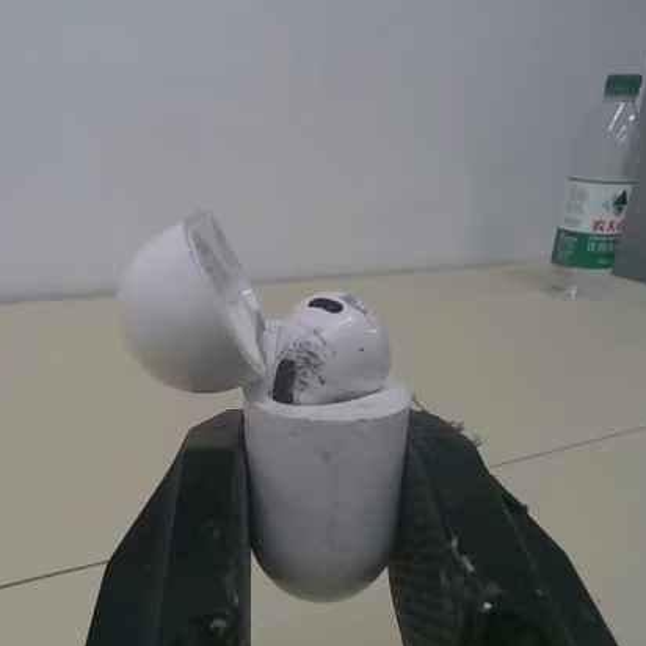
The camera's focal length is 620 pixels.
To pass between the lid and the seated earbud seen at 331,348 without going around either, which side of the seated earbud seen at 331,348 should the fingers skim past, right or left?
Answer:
left
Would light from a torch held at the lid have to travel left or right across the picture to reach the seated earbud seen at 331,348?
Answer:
right
